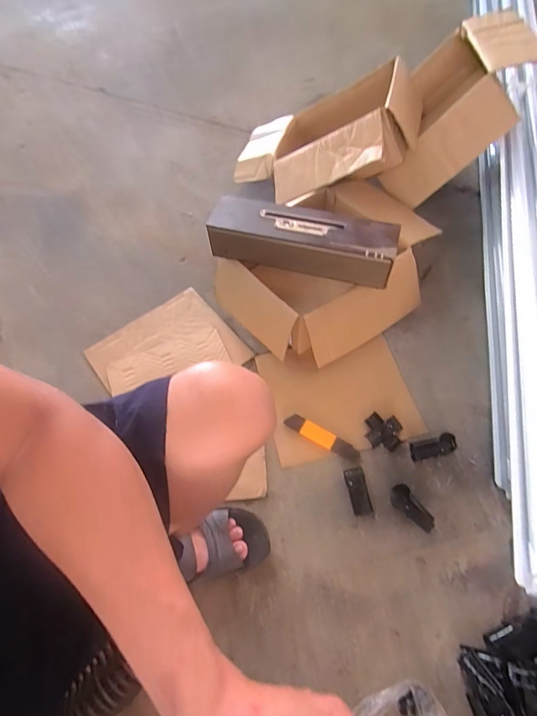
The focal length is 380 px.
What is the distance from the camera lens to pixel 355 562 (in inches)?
25.35

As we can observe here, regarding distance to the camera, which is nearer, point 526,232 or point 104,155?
point 526,232

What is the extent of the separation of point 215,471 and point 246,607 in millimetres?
386

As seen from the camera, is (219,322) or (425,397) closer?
(425,397)

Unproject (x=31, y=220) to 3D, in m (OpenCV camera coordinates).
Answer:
(-0.717, -0.418, 1.159)

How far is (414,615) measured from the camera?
602mm

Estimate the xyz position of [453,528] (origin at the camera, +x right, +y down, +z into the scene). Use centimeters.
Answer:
(32.3, 29.7, 66.8)

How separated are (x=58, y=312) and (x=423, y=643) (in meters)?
0.993

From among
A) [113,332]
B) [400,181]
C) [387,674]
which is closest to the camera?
[387,674]

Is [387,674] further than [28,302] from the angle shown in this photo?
No

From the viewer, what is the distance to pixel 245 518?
66.5 cm

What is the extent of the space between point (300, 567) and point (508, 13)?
5.083 ft

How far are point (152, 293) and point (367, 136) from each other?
640 mm

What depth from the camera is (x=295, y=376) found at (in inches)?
32.69

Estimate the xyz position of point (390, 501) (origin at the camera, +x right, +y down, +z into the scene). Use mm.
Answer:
(221, 260, 695)

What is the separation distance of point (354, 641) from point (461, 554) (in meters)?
0.228

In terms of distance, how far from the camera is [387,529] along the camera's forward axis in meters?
0.670

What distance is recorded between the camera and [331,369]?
2.707 ft

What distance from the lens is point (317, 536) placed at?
2.178 ft

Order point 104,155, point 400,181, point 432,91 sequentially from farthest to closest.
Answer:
point 104,155 → point 432,91 → point 400,181

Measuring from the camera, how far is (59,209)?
1.175m

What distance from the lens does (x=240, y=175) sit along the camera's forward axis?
44.56 inches

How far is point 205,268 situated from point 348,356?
1.433 ft
